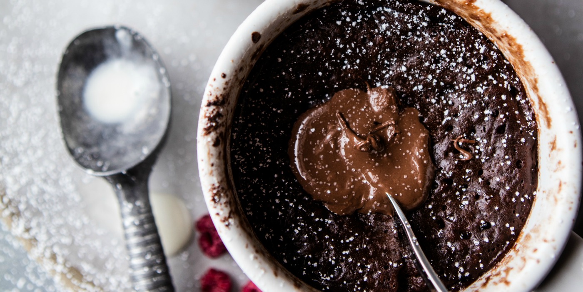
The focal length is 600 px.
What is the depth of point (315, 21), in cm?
17.6
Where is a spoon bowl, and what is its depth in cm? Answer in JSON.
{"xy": [101, 132], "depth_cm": 21.9}
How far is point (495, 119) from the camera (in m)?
0.177
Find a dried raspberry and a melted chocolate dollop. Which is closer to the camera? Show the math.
Dried raspberry: pixel (209, 237), depth ≈ 22.0 cm
Melted chocolate dollop: pixel (362, 152), depth ≈ 17.2 cm
Compare the depths: 17.2 < 22.0
Closer to the camera: melted chocolate dollop
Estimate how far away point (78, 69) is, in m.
0.217
